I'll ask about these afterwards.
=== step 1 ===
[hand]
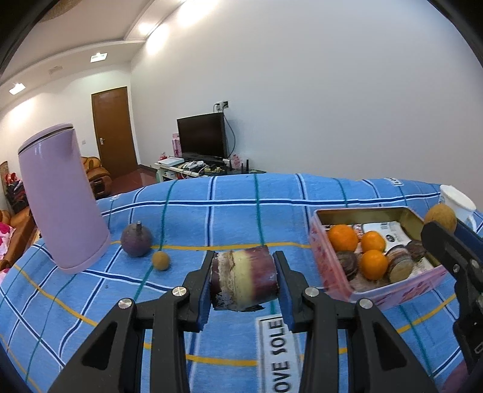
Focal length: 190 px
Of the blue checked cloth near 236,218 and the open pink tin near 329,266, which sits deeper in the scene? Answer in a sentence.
The blue checked cloth sits farther back.
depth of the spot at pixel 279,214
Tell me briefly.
About 11.4 inches.
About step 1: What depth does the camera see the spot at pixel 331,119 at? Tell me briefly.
41.1 inches or so.
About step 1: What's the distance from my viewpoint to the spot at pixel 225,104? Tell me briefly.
Looks like 62.5 inches.
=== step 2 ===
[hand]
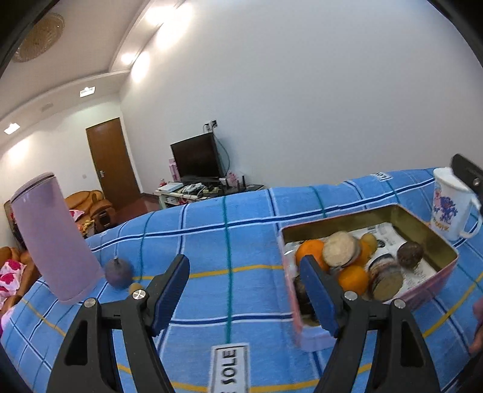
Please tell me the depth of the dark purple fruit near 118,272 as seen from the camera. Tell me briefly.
9.0 inches.
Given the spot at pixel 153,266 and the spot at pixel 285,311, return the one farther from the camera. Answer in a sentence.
The spot at pixel 153,266 is farther.
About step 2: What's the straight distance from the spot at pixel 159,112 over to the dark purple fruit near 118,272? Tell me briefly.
Roughly 104.7 inches.
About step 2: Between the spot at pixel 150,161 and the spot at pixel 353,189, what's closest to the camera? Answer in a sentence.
That would be the spot at pixel 353,189.
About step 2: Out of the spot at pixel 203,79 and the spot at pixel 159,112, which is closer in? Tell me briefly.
The spot at pixel 203,79, by the look of it.
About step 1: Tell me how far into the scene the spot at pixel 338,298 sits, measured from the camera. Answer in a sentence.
The spot at pixel 338,298 sits about 5.8 inches away.
